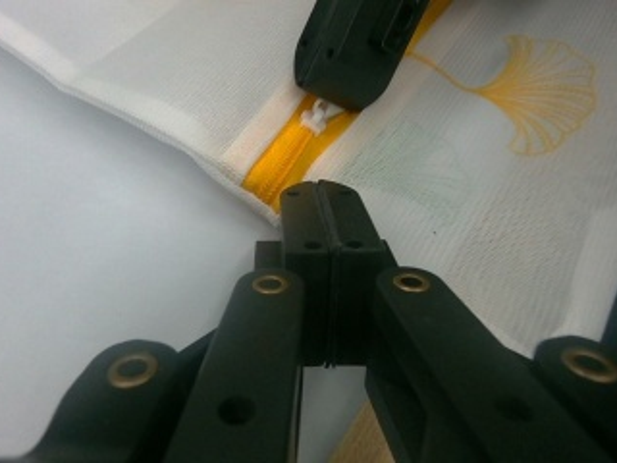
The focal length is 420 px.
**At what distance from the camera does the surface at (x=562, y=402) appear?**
The distance from the camera to the surface at (x=562, y=402) is 5.6 centimeters.

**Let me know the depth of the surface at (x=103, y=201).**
From where the picture was taken, the surface at (x=103, y=201) is about 12.2 centimeters away.

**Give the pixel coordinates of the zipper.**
(x=290, y=161)

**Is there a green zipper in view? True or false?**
False.

